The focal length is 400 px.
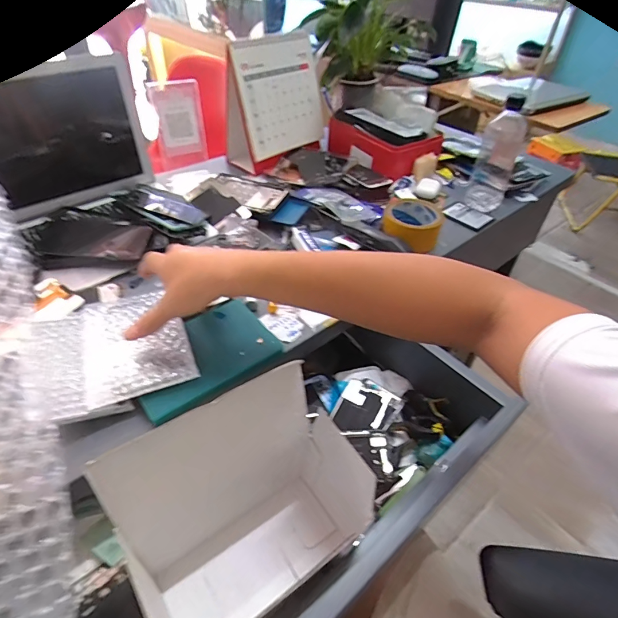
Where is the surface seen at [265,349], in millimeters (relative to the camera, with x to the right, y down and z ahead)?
(-52, 48, 474)

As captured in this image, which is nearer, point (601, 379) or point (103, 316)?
point (601, 379)

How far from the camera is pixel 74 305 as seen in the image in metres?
0.513

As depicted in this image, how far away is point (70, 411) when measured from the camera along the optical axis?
1.259ft

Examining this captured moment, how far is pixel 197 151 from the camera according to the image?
747 mm

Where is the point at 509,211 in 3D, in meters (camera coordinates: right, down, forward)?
(0.402, -0.195, 0.794)

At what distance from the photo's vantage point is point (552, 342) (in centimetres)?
29.4

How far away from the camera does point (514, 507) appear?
41.27 inches

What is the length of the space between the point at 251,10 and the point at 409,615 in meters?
2.501

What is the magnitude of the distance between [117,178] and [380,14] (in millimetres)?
643

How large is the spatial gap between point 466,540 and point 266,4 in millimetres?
2424

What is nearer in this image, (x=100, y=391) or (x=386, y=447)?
(x=100, y=391)

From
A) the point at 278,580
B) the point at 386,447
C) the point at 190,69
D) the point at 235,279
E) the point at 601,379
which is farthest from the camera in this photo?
the point at 190,69

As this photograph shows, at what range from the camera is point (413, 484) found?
51.8 centimetres

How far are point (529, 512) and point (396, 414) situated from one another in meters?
0.741

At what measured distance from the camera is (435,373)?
57.9 cm

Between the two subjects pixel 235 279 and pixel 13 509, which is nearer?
pixel 13 509

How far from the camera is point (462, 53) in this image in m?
1.828

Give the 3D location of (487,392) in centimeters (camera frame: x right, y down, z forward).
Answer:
(23.5, 11.0, 52.0)

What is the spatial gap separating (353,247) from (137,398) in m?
0.390

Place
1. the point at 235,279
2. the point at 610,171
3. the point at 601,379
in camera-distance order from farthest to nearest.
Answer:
the point at 610,171 > the point at 235,279 > the point at 601,379

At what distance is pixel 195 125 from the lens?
71.6cm

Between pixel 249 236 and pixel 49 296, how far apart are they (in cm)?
28.9
